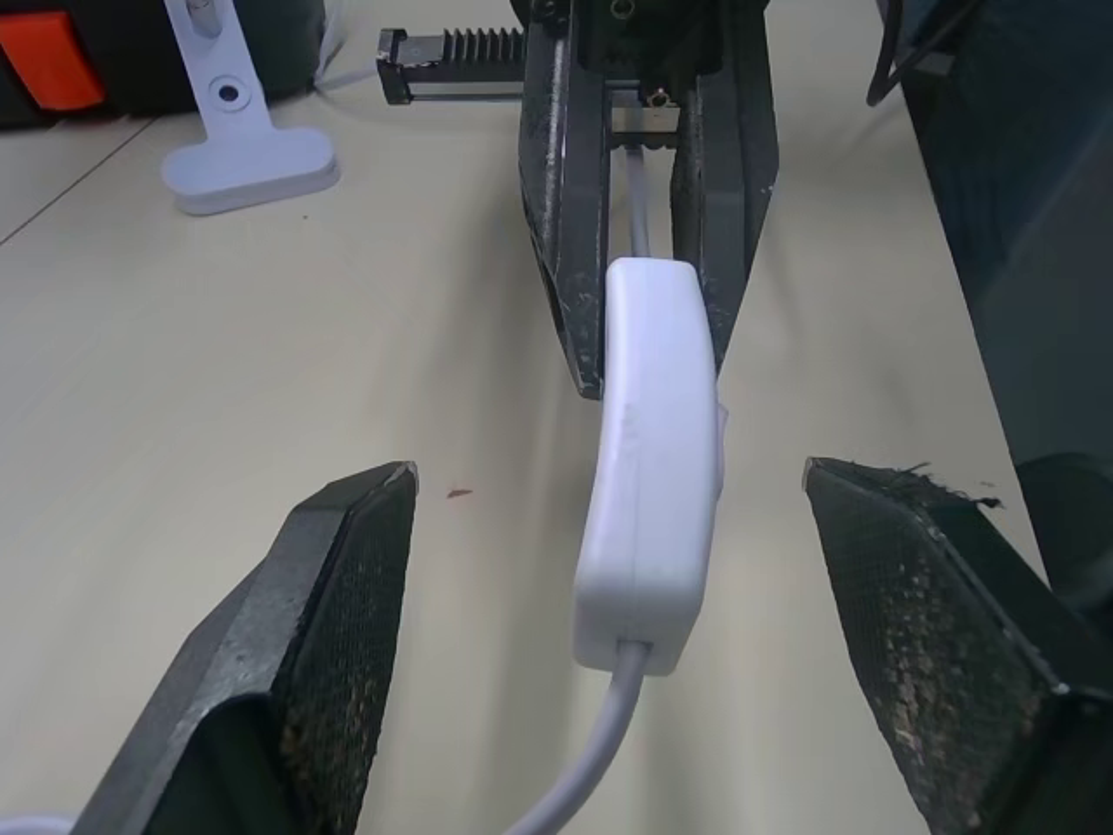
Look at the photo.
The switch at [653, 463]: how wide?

around 0.6 inches

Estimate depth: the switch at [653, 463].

around 3.3 inches

